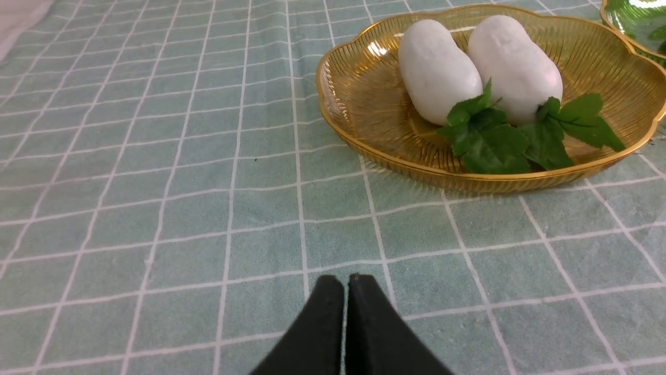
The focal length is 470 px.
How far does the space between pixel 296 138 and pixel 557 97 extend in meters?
0.192

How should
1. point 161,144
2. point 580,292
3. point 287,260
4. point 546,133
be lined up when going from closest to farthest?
point 580,292 → point 287,260 → point 546,133 → point 161,144

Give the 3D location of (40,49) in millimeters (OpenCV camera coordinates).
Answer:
(-345, -169, 551)

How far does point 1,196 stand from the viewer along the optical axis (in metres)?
0.353

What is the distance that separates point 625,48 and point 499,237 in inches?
8.05

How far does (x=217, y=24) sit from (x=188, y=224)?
337 mm

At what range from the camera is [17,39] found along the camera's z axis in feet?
1.898

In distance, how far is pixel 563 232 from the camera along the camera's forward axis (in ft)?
0.923

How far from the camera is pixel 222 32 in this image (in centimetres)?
54.7

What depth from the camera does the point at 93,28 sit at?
1.921ft

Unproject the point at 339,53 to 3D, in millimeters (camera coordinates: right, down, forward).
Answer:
(4, -120, 405)

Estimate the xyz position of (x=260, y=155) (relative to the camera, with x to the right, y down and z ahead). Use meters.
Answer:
(-0.058, -0.029, 0.365)

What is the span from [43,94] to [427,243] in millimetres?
413

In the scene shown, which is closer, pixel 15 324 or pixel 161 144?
pixel 15 324

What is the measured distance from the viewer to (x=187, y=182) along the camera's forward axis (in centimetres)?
34.7

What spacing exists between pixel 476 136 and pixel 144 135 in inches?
10.64

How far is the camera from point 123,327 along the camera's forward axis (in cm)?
25.7

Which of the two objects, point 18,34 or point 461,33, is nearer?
point 461,33

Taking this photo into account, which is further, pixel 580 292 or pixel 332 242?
pixel 332 242

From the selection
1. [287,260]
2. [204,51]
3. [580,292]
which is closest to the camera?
[580,292]

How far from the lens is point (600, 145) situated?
12.30 inches

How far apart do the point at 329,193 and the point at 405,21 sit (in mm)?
207

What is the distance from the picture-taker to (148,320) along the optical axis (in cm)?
26.0
